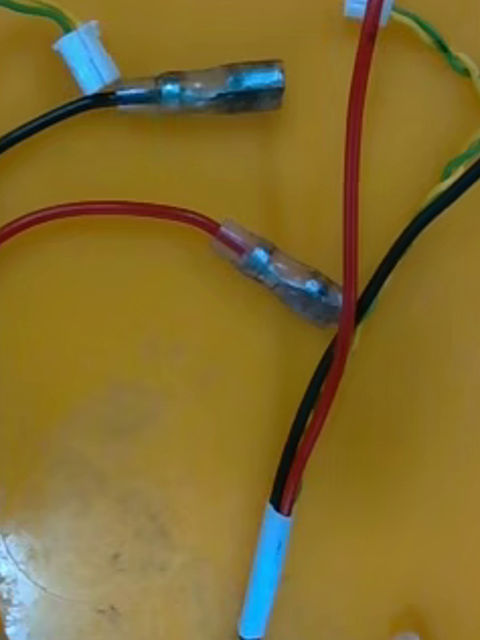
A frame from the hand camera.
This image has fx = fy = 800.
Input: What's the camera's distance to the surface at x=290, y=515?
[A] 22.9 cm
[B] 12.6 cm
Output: [B] 12.6 cm
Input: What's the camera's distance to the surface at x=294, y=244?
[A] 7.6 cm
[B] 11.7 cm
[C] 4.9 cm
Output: [B] 11.7 cm
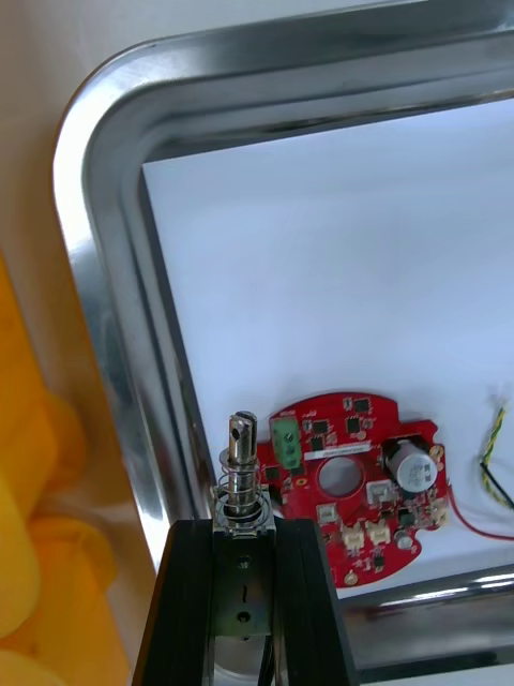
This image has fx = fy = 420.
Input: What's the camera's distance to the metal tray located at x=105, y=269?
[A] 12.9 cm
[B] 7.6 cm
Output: [A] 12.9 cm
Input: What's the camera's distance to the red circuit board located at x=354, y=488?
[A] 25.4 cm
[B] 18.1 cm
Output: [B] 18.1 cm
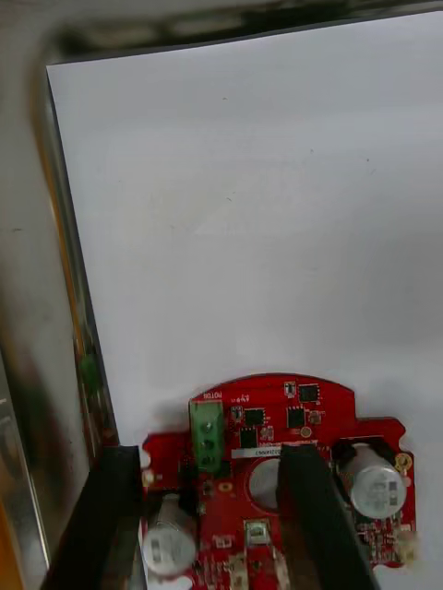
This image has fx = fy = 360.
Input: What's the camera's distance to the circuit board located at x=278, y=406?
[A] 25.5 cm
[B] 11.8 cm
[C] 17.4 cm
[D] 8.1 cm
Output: [B] 11.8 cm
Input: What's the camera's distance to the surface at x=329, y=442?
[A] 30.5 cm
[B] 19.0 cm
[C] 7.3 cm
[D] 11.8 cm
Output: [D] 11.8 cm
